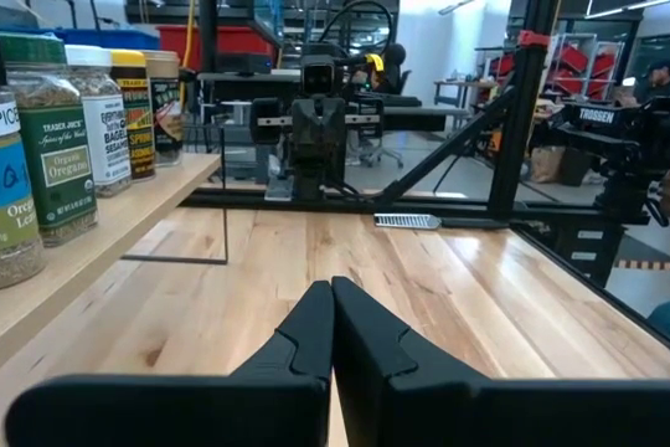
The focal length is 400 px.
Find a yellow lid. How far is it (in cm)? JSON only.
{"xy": [127, 57], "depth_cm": 32.3}
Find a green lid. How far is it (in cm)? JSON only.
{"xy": [25, 47], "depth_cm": 19.4}
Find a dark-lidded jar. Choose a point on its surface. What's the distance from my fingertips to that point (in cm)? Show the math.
Where the fingertips would meet: pixel (334, 297), depth ≈ 11.0 cm
Dark-lidded jar: pixel (47, 93), depth ≈ 20.5 cm
Ahead = object depth − fingertip depth = 20.5 − 11.0 = 9.5 cm
Right of the fingertips ≈ -13.9 cm
Down from the fingertips ≈ -8.8 cm
Distance = √(ahead² + right² + down²) = √(9.5² + (-13.9)² + (-8.8)²) = 19.0 cm
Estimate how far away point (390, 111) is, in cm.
128.8
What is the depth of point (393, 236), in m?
0.665
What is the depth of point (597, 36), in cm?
439.4
